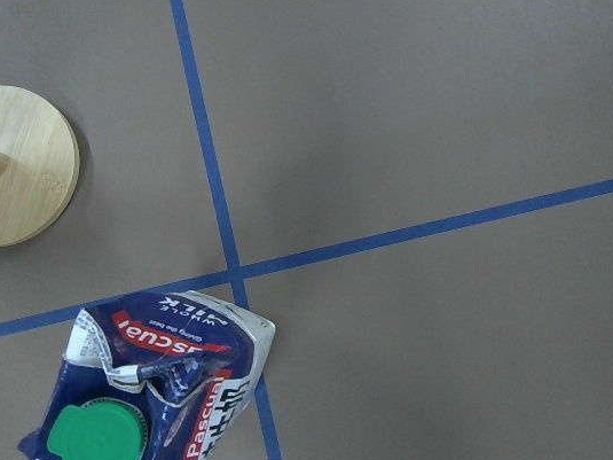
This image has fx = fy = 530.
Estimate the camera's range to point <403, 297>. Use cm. approximately 41 cm
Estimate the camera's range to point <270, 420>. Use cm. approximately 40 cm
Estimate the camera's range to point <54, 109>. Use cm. approximately 42 cm
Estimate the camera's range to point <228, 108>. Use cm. approximately 43 cm
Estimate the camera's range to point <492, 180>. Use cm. approximately 41 cm
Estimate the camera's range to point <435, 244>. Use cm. approximately 41 cm
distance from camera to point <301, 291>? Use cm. approximately 41 cm
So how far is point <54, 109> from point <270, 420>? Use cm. approximately 29 cm
